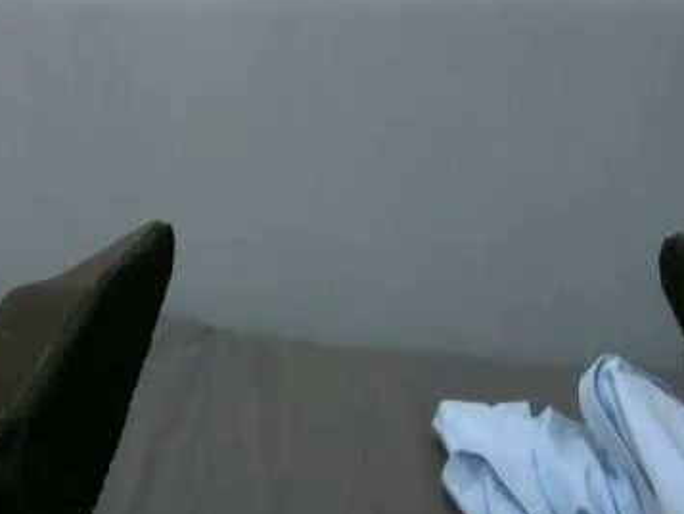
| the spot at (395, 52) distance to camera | 72 centimetres. |
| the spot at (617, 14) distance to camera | 67 centimetres. |
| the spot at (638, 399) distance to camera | 45 centimetres. |
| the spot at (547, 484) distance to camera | 48 centimetres. |
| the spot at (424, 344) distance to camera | 79 centimetres. |
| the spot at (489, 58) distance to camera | 71 centimetres. |
